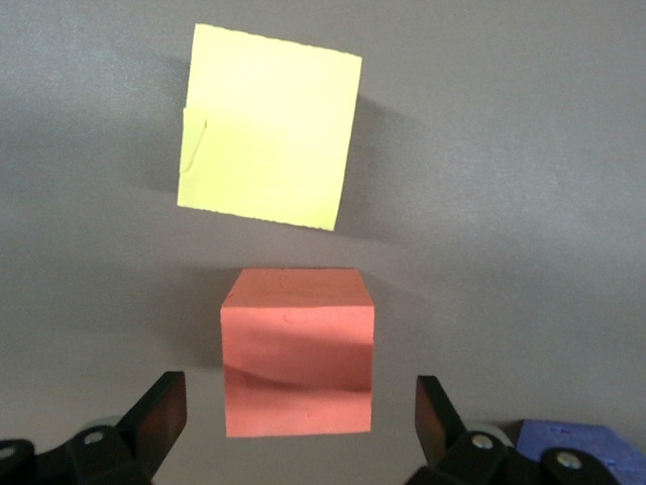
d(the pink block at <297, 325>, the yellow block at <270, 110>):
3.2 inches
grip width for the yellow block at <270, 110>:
2.3 inches
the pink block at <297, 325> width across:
2.4 inches
